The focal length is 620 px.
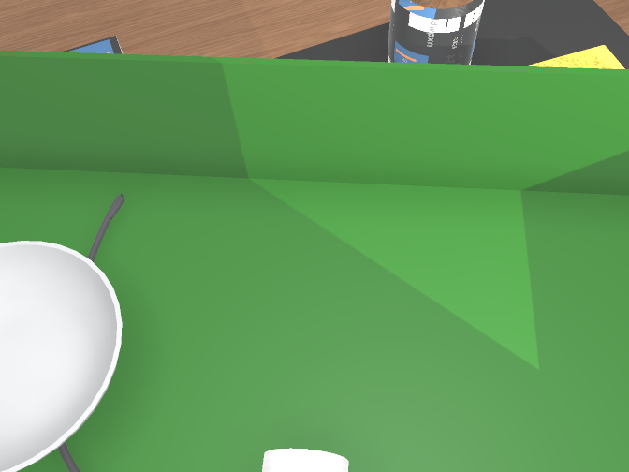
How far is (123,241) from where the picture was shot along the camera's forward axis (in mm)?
451

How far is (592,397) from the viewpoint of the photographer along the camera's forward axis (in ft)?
1.231

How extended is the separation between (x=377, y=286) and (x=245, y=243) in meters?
0.100

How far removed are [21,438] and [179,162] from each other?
8.42 inches

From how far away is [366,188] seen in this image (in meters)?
0.465

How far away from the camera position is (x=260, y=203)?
0.463 m

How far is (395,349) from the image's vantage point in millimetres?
398

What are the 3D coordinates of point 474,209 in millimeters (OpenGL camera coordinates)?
(117, 20, -451)

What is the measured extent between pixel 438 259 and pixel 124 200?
0.238 m

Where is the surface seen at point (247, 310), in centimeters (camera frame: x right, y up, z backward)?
(-4.5, -5.0, -41.7)

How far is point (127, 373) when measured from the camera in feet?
1.307

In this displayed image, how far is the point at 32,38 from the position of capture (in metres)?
1.539

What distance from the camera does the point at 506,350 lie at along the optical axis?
39.3 cm

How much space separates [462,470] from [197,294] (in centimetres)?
20.5

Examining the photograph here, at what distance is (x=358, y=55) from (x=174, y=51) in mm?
1057

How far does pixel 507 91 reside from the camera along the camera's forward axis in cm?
37.4

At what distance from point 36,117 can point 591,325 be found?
0.404 metres

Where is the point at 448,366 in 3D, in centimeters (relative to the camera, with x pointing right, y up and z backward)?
(8.5, -8.3, -39.0)
